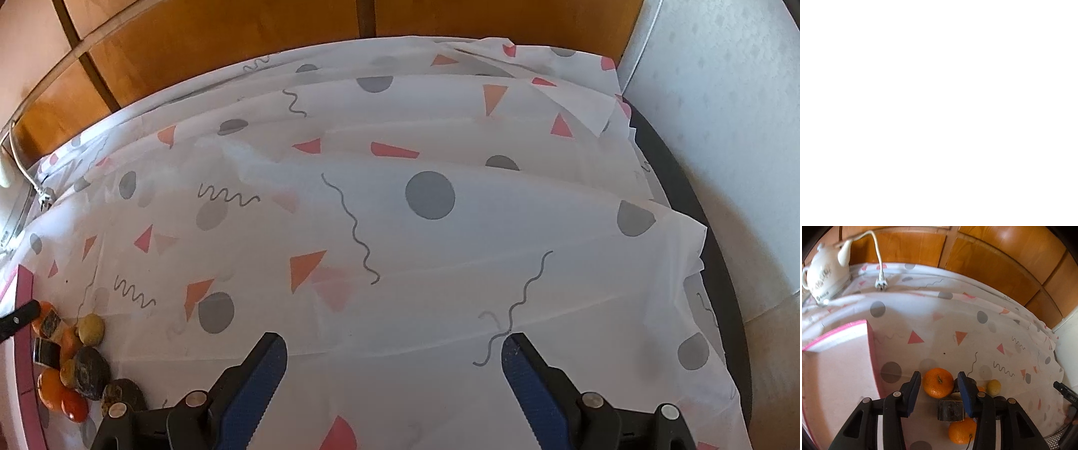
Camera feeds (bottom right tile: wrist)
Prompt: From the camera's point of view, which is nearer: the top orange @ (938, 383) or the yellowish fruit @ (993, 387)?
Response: top orange

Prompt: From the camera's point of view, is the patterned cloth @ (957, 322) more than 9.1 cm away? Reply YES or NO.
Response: YES

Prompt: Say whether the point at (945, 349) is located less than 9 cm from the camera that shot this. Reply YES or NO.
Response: NO

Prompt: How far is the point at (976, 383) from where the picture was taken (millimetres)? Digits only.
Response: 162

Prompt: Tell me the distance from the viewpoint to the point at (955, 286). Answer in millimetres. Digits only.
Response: 247

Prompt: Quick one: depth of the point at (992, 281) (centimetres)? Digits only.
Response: 27.6

